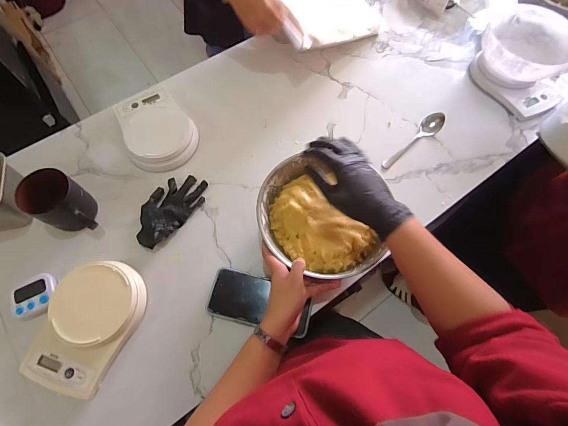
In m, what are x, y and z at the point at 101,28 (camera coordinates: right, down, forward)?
(-1.083, -1.098, 1.849)

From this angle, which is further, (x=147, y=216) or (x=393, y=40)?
(x=393, y=40)

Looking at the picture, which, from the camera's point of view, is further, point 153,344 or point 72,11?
point 72,11

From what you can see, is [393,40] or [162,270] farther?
[393,40]

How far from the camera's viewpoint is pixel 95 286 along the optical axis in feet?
1.660

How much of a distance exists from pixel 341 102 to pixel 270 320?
19.31 inches

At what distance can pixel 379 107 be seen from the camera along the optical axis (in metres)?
0.674

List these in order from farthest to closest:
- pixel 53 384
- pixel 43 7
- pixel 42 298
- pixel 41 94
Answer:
pixel 43 7, pixel 41 94, pixel 42 298, pixel 53 384

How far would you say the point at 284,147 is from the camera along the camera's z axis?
63.7 centimetres

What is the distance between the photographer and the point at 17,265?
0.533m

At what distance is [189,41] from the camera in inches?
74.12

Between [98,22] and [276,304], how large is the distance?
2.202 m

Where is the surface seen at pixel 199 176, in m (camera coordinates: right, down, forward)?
(-0.164, -0.071, 0.602)

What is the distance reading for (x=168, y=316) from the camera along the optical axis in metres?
0.508

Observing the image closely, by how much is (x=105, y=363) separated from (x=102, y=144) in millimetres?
413

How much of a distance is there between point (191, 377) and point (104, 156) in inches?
17.68

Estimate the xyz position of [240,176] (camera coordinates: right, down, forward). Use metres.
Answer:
(-0.085, -0.071, 0.610)

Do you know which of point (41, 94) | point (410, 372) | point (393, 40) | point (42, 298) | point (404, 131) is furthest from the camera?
point (41, 94)

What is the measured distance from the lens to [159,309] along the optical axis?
1.677 ft

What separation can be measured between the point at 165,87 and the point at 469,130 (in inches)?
25.86

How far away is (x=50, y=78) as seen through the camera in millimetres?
1555

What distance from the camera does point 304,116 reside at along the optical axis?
0.669 metres

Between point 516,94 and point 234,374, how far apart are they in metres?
0.781
